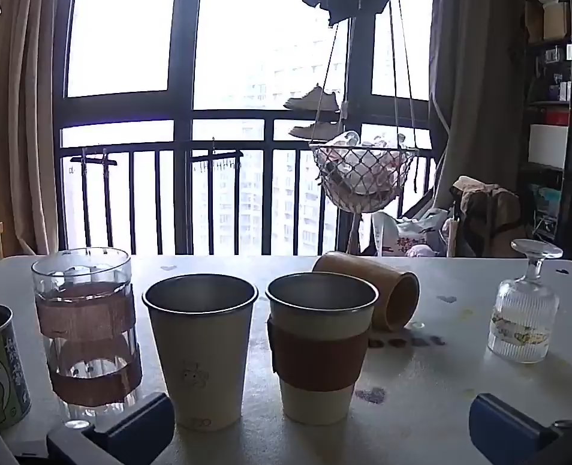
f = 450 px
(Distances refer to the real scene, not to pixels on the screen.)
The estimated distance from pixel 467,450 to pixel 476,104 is 1.97 m.
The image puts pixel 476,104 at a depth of 1.92 m.
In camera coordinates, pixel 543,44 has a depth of 1.62 m.
